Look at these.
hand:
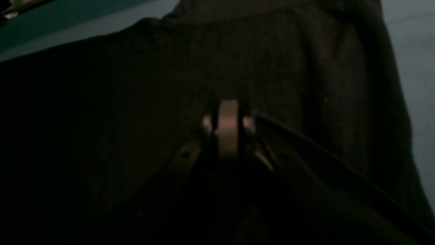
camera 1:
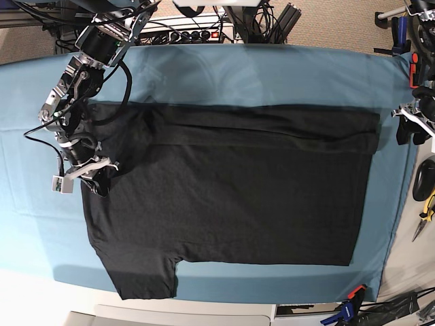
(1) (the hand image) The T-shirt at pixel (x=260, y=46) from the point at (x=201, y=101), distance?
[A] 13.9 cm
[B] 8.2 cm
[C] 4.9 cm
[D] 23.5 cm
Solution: [B]
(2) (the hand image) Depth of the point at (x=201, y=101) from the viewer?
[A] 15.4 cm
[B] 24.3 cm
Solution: [B]
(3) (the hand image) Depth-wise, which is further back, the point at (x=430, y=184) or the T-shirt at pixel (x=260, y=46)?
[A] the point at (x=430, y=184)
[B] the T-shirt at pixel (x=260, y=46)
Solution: [B]
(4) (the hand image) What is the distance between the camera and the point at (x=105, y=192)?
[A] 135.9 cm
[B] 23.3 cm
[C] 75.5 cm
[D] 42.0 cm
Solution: [B]
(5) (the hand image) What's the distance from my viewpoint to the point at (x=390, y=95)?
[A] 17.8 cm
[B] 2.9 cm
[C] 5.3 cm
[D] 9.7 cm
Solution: [A]
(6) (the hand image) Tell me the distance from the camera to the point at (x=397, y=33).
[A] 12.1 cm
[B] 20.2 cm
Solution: [B]
